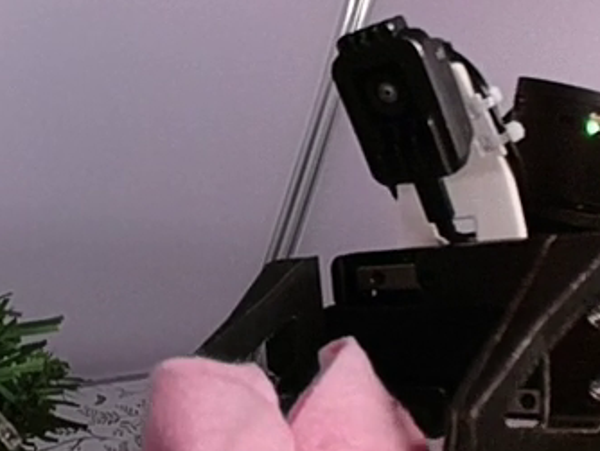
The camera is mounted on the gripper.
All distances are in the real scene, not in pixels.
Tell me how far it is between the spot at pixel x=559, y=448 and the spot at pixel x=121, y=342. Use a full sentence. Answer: The vector from the spot at pixel x=559, y=448 to the spot at pixel x=121, y=342 has a length of 75 cm.
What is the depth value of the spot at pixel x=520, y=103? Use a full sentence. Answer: The z-distance from the camera to the spot at pixel x=520, y=103 is 26 cm.
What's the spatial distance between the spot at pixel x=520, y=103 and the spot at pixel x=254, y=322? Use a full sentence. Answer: The distance separating the spot at pixel x=520, y=103 and the spot at pixel x=254, y=322 is roughly 15 cm.
